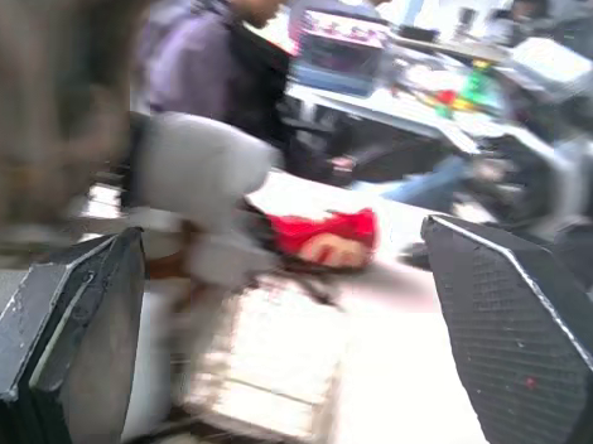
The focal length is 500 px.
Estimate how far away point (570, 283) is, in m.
0.068
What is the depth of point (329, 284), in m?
0.504
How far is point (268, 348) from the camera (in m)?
0.406
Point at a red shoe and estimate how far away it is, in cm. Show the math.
Location: (338, 242)
Opposite edges: (322, 219), (326, 266)
Apparent span = √((326 - 322)² + (266 - 219)²) = 47 px
Real span ≈ 4.7 cm
Depth = focal length × real span / apparent span = 500 × 4.7 / 47 = 50.0 cm
